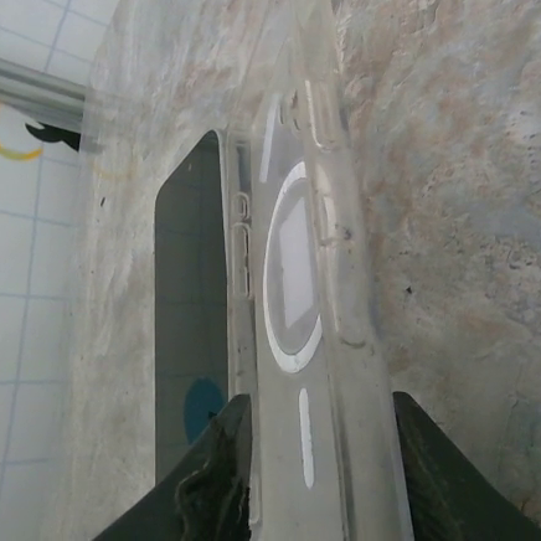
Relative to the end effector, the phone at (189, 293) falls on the left.
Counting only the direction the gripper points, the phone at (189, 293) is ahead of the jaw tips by 3.6 in.
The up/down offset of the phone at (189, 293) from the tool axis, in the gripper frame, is 1.1 in down.
